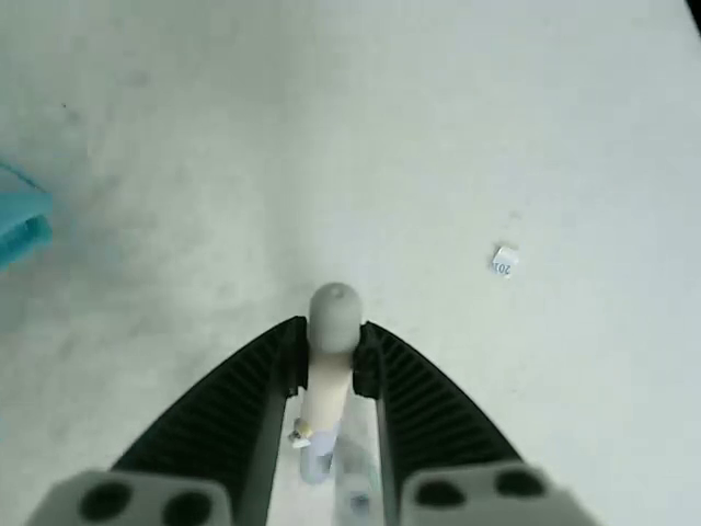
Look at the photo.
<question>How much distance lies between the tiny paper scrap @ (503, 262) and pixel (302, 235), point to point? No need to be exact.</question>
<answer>99 mm.</answer>
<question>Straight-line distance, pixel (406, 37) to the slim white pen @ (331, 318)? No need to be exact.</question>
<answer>150 mm.</answer>
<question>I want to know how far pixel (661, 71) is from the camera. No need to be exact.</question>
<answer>248 mm.</answer>
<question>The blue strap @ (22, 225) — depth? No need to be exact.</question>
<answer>182 mm.</answer>
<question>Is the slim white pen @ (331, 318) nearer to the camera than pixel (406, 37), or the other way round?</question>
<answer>The slim white pen @ (331, 318).</answer>
